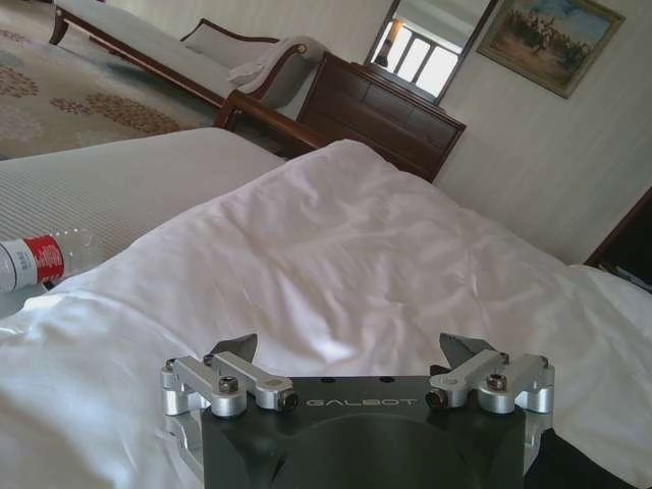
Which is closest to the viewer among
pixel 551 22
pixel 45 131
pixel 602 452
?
pixel 602 452

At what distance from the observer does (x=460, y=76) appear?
10.480 ft

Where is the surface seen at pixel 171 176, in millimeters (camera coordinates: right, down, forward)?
(-403, -188, 1029)

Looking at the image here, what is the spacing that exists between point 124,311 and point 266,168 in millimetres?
1153

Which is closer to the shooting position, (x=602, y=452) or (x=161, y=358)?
(x=161, y=358)

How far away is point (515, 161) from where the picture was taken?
332.7 cm

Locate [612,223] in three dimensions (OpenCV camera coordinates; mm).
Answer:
(2382, -220, 3333)

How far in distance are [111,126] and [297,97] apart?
146.0 cm

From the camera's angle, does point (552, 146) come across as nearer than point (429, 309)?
No

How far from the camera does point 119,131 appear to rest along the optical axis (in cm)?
220.9

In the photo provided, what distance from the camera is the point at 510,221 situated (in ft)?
11.46

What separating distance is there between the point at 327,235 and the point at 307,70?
270.4 centimetres

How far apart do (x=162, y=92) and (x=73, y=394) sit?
3427 millimetres

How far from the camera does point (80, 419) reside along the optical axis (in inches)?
9.72

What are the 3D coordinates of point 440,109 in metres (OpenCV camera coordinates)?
(0.836, -1.045, 2.977)

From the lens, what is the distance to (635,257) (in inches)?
126.62

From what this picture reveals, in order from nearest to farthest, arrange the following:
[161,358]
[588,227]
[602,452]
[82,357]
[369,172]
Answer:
[82,357] → [161,358] → [602,452] → [369,172] → [588,227]

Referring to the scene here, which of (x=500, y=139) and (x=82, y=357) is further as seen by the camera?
(x=500, y=139)

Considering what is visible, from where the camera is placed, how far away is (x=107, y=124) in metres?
2.23

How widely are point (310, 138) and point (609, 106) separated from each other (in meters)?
2.73

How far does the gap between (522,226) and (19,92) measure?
3.64 meters

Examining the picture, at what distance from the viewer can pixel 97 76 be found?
281.0 centimetres

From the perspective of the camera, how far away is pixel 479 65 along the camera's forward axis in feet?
10.31
